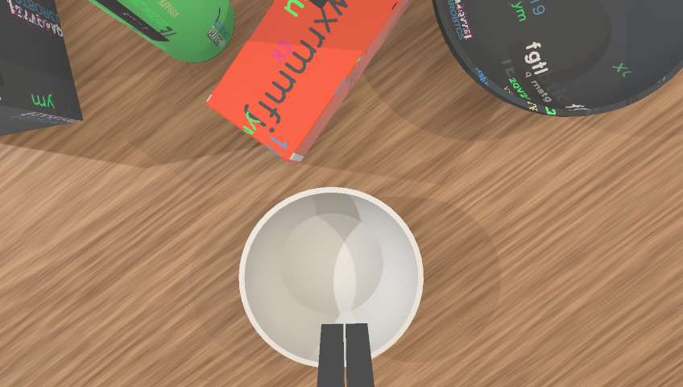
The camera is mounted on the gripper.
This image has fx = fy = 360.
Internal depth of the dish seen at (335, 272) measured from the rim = 32 millimeters
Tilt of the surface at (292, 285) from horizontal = 0 deg
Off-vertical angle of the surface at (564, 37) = 90 deg
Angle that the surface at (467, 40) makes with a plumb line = 56 deg
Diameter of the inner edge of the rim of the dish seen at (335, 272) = 101 millimeters
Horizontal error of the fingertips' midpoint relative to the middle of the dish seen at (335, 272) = 11 millimeters
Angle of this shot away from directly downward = 4 deg
